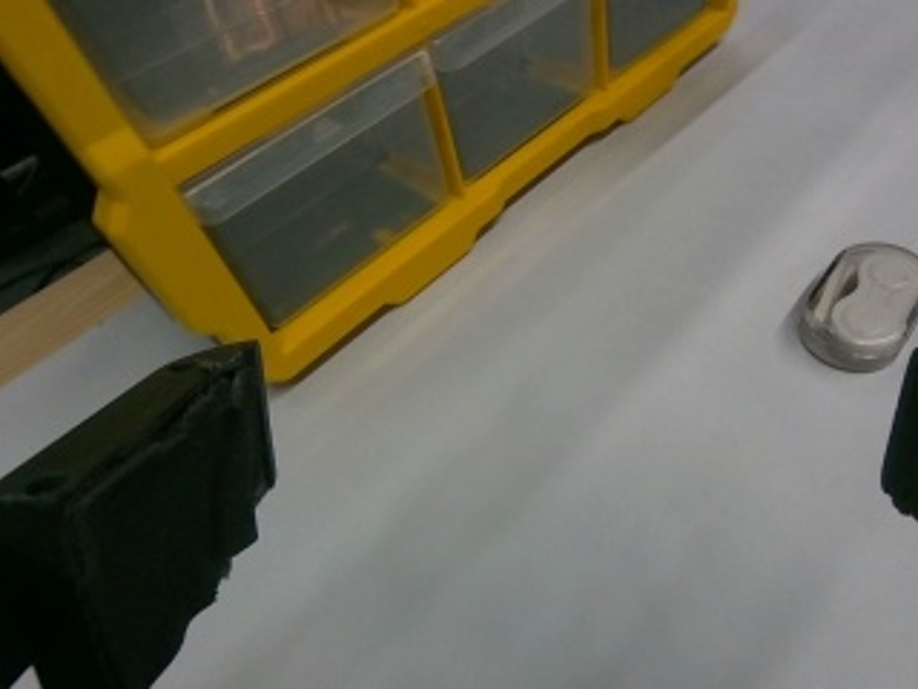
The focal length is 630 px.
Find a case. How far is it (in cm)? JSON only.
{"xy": [864, 305], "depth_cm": 25.5}
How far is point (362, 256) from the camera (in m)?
0.30
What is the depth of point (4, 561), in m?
0.06
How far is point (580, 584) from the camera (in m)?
0.22
